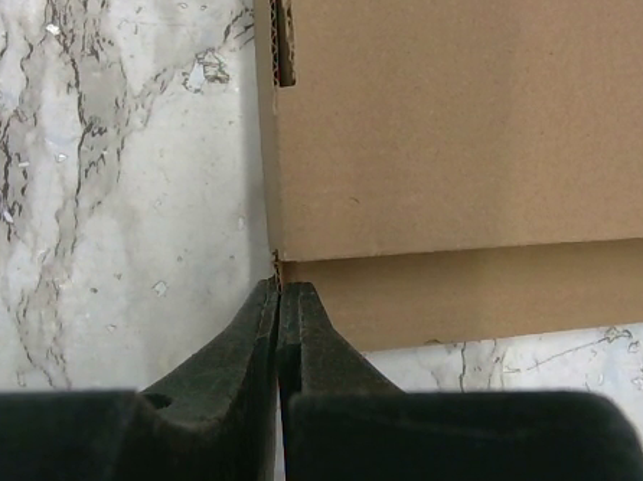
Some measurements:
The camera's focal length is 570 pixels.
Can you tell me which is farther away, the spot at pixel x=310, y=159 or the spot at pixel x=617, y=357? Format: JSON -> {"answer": "spot at pixel x=617, y=357"}
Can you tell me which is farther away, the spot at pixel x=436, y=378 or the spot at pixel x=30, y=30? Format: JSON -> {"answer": "spot at pixel x=436, y=378"}
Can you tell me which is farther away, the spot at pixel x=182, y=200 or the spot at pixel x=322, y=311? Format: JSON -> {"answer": "spot at pixel x=182, y=200"}
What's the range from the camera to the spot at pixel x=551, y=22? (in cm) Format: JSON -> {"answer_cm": 13.8}
